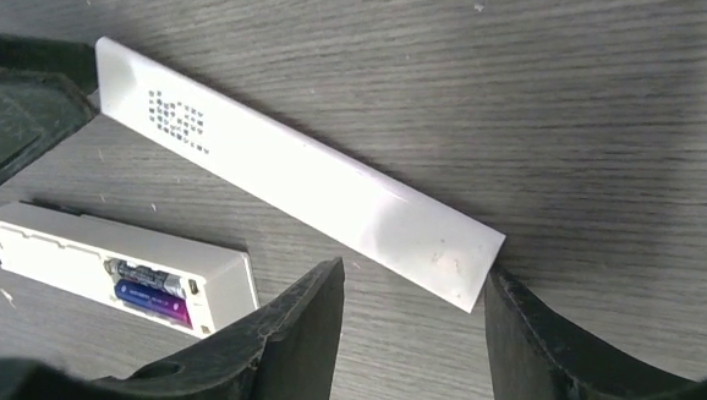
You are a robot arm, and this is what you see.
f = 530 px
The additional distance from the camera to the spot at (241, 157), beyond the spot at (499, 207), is 0.041 m.
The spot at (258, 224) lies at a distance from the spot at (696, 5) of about 0.149 m.
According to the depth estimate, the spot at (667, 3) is 0.099 m from the camera.
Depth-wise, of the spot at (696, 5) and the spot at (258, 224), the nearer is the spot at (696, 5).
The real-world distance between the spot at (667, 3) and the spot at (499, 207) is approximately 0.061 m.
